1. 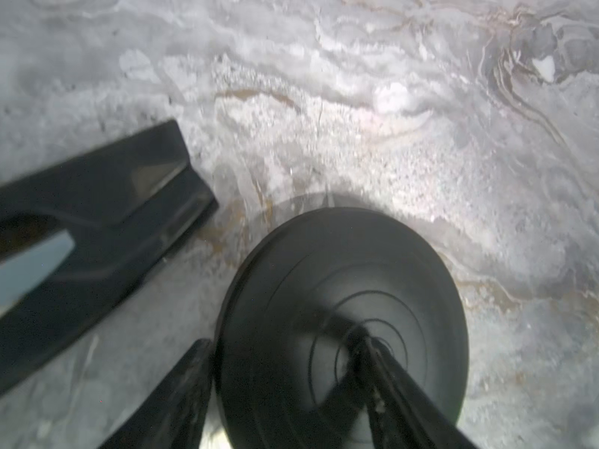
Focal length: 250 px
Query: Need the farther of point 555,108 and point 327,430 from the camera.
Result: point 555,108
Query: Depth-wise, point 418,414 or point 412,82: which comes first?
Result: point 418,414
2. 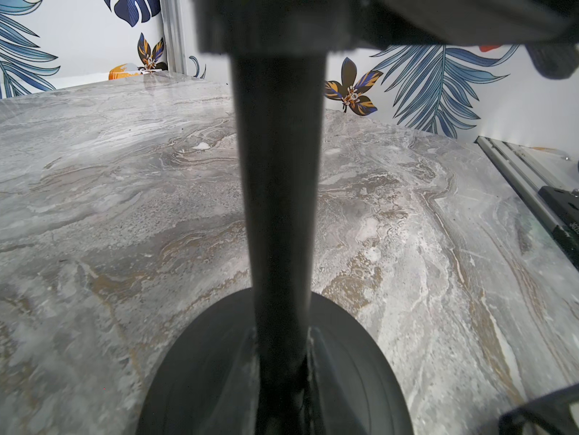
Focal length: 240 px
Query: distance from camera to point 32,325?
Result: 125mm
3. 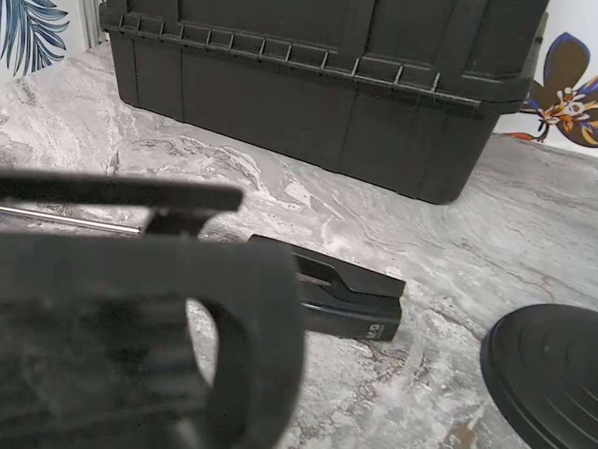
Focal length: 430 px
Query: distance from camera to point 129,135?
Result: 469mm
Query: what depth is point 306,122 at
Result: 436mm
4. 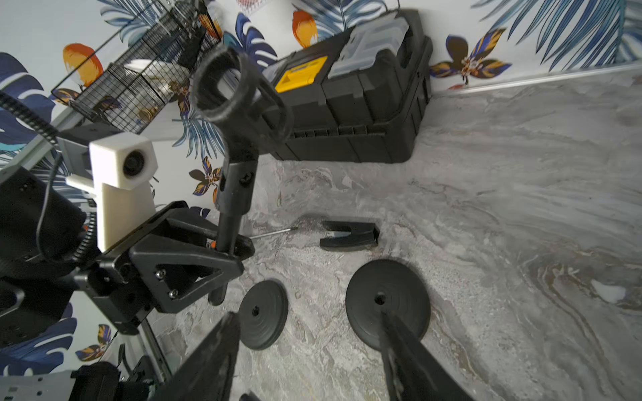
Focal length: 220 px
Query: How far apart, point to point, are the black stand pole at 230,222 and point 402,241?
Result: 288mm
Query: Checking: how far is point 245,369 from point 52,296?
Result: 290mm
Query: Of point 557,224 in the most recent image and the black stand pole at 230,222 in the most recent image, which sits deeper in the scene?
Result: point 557,224 in the most recent image
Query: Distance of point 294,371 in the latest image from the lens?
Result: 343mm
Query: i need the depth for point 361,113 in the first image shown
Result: 122mm
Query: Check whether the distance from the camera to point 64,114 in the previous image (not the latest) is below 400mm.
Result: no
